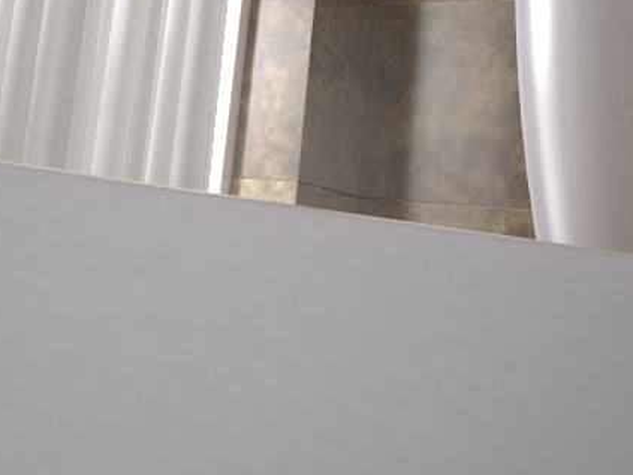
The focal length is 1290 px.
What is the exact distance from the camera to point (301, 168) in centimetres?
230

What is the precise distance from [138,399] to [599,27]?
4.74 ft

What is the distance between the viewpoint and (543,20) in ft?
6.06

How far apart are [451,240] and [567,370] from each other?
59 mm

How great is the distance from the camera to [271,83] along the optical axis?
7.66ft

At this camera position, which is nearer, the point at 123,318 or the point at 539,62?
the point at 123,318

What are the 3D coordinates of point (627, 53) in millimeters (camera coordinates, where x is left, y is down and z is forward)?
(-409, -237, 1753)

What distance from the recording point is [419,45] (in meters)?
2.41

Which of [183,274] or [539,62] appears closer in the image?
[183,274]

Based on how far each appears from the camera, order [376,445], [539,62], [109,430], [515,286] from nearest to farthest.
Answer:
[109,430] < [376,445] < [515,286] < [539,62]

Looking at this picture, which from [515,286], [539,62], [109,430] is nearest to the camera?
[109,430]

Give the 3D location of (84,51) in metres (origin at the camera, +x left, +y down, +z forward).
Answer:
(0.31, -0.23, 1.74)

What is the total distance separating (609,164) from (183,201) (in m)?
1.36

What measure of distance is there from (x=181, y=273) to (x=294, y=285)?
0.04 metres

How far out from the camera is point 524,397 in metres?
0.49

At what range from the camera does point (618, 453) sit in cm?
49

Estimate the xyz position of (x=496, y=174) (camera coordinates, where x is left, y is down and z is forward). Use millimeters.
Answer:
(-305, -108, 2320)

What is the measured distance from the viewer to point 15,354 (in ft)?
1.39

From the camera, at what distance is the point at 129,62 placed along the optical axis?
1.81 meters

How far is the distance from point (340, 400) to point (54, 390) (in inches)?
3.8

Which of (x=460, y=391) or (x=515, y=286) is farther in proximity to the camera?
(x=515, y=286)

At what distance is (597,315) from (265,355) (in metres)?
0.13

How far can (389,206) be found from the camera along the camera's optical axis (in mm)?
2424
